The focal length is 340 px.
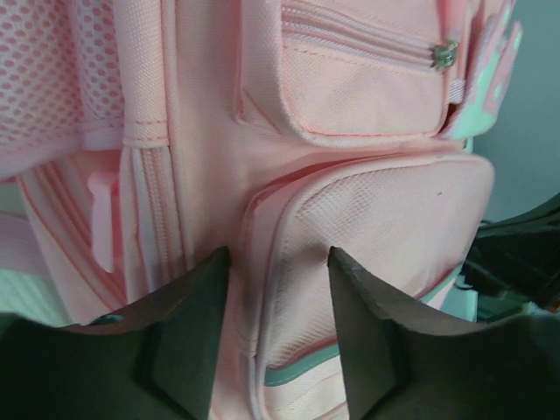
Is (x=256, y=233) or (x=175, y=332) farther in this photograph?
(x=256, y=233)

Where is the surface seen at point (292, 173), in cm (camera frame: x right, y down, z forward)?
(0.6, -1.8, 13.9)

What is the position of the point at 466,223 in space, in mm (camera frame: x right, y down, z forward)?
(146, 4, 261)

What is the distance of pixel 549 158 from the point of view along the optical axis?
26.38 inches

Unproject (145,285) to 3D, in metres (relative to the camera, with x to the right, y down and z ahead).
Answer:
(-0.047, 0.024, 0.123)

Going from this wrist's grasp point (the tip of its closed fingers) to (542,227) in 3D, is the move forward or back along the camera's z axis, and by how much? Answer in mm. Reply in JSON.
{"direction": "forward", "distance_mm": 117}

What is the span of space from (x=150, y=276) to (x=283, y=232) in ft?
0.163

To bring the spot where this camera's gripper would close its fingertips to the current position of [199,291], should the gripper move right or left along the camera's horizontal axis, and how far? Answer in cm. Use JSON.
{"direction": "left", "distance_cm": 2.0}

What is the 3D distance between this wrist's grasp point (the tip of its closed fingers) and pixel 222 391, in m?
0.067

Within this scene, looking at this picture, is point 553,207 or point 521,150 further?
point 521,150

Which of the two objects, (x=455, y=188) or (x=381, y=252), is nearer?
(x=381, y=252)

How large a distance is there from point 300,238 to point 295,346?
5.6 centimetres

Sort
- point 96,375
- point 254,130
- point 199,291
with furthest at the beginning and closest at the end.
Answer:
1. point 254,130
2. point 199,291
3. point 96,375

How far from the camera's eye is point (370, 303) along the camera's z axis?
86 mm

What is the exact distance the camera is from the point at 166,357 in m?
0.065

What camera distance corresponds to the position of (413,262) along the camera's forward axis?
0.218 m

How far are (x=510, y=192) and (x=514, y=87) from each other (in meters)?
0.223

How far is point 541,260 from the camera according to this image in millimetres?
274

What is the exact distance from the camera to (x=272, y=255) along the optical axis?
0.419ft

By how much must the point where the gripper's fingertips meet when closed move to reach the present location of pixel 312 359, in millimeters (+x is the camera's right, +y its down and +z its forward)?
(19, 52, 18)

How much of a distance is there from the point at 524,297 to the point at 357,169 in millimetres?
240

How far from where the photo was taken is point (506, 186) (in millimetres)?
744

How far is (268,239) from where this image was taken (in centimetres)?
12.7

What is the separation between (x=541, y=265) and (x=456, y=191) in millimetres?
121

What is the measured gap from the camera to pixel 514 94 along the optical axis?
2.149 ft

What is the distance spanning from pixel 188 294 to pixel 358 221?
9.0 cm

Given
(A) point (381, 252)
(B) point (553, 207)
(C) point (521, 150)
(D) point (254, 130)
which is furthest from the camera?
(C) point (521, 150)
